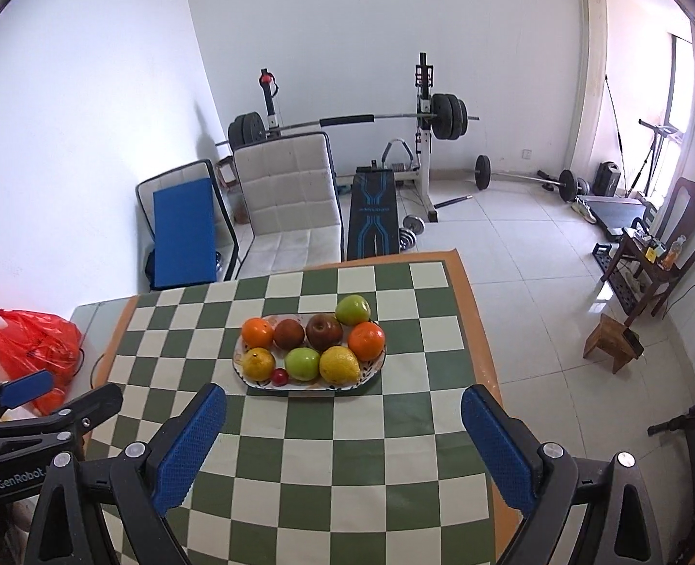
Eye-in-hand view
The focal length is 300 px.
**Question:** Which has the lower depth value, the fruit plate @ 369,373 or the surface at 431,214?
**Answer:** For the fruit plate @ 369,373 versus the surface at 431,214, closer to the camera is the fruit plate @ 369,373.

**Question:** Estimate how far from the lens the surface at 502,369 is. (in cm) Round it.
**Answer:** Seen from the camera, the surface at 502,369 lies at a depth of 117 cm.

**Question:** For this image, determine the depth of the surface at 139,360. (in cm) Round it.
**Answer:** Seen from the camera, the surface at 139,360 lies at a depth of 55 cm.

